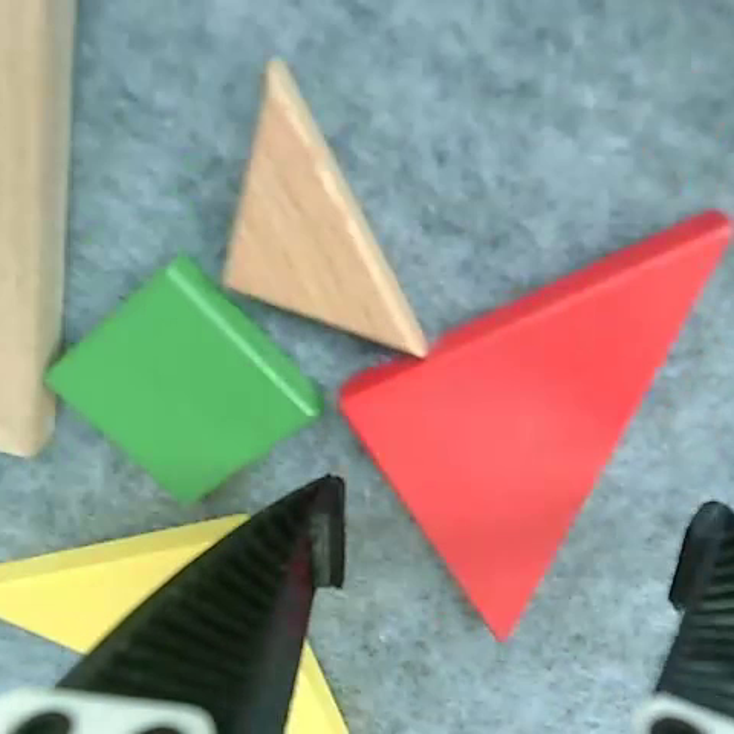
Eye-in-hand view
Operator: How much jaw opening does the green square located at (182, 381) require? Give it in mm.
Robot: 35 mm
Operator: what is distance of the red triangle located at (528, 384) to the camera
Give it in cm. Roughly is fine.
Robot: 11 cm
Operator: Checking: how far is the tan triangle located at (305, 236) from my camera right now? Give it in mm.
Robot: 105 mm
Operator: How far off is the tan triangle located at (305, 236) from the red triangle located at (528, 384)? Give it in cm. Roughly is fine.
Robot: 4 cm
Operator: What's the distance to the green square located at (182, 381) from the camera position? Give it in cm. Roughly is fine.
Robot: 12 cm
